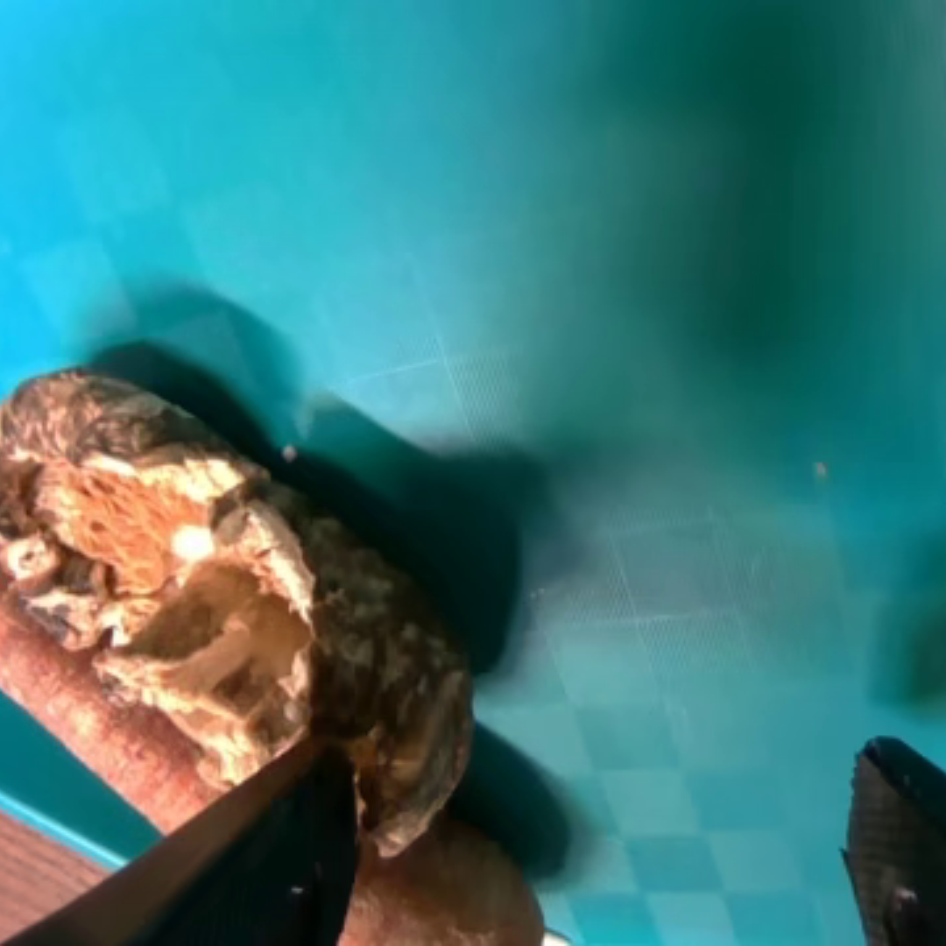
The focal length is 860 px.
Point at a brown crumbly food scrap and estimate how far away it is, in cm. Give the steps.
Pixel: (248, 618)
Endpoints: (145, 702), (303, 499)
Apparent size = √((303 - 145)² + (702 - 499)²) = 257 px
Actual size ≈ 2.9 cm
Distance from the camera = focal length · actual size / apparent size = 860 · 2.9 / 257 = 9.7 cm
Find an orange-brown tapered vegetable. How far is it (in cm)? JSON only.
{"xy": [445, 894], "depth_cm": 11.1}
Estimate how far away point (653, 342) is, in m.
0.092
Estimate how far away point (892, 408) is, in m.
0.090
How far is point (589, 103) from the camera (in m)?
0.083
